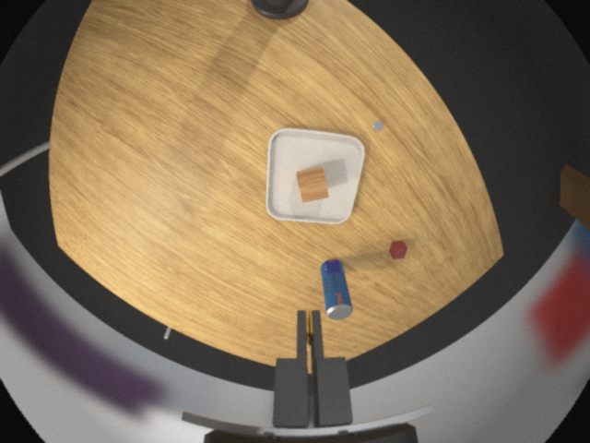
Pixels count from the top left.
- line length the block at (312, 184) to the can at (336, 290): 20.8 cm
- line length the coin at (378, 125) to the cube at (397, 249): 26.2 cm
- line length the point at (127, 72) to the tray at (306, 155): 39.5 cm
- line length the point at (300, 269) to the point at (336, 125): 32.7 cm
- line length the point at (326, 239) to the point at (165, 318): 72.0 cm
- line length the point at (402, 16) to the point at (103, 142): 129.3 cm
